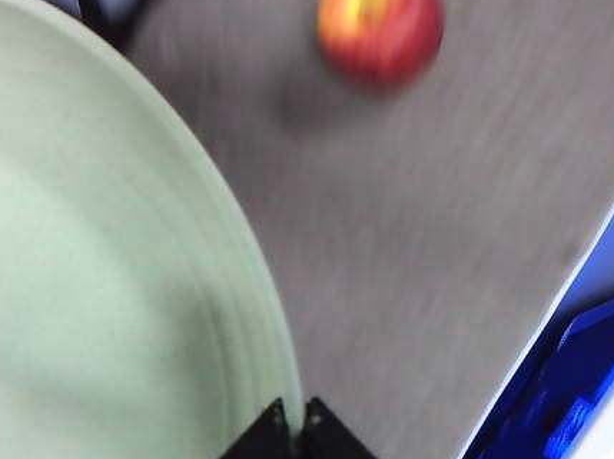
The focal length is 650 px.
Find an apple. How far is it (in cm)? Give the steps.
Pixel: (379, 6)
Endpoints: (318, 16), (442, 16)
Size in the image = 442 - 318 = 124 px
True size: about 7.1 cm
Depth = focal length * true size / size in the image = 650 * 7.1 / 124 = 37.2 cm
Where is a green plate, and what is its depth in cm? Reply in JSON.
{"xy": [59, 325], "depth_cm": 16.7}
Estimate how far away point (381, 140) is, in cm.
41.1
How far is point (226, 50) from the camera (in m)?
0.45
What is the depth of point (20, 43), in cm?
14.0
